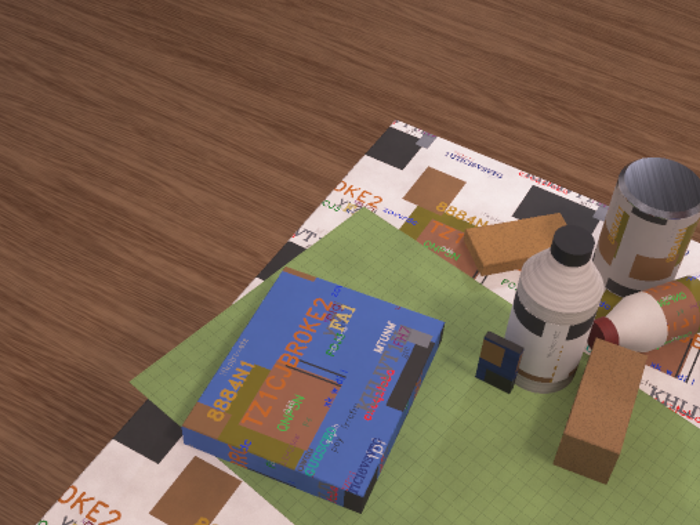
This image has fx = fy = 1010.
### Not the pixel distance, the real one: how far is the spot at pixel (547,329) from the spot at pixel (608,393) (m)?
0.068 m

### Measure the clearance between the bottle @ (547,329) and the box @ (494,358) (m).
0.005 m

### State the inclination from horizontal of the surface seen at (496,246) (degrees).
0 deg

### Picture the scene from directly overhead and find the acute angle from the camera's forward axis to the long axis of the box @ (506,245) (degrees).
72 deg

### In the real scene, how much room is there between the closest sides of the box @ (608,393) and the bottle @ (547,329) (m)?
0.006 m

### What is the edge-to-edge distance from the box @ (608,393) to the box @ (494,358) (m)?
0.049 m

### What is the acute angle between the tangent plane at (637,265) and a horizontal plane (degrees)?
90 deg

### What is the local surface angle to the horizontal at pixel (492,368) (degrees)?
90 deg

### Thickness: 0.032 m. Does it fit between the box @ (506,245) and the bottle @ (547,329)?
Yes

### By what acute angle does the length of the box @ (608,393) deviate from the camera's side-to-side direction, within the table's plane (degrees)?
66 deg

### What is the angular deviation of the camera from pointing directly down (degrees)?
43 deg

